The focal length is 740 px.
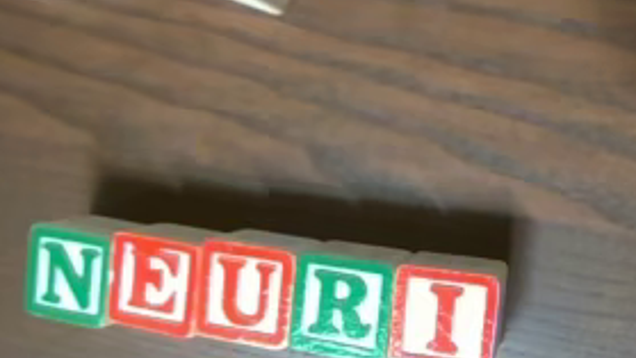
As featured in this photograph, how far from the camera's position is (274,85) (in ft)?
0.831

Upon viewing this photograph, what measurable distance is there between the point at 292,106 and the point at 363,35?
33 millimetres

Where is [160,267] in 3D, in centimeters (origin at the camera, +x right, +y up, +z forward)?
(-4.8, -2.8, 23.5)

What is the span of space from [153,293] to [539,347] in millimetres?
122

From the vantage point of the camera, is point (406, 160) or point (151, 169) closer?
point (406, 160)

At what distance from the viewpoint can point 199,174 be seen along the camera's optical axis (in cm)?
26.3

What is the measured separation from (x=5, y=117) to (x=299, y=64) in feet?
0.377

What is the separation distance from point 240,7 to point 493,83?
0.292ft

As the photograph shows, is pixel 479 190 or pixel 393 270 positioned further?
pixel 479 190

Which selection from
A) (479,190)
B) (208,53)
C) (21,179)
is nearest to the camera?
(479,190)

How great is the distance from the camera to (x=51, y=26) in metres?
0.280

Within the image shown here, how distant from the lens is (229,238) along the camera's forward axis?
0.234m

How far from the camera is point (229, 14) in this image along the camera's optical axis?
10.15 inches

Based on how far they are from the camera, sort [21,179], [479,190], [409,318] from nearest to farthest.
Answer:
[409,318], [479,190], [21,179]

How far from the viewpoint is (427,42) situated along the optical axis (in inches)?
9.30

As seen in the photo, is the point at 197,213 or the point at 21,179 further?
the point at 21,179

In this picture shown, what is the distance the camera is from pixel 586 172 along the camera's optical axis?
22.1 centimetres

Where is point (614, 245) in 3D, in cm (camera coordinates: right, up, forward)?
(9.2, -2.0, 21.9)

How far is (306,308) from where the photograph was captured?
0.721 feet

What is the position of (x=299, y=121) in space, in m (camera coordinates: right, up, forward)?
(-0.005, 0.019, 0.251)

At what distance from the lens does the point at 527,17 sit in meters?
0.226

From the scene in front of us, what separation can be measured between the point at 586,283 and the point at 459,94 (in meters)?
0.072
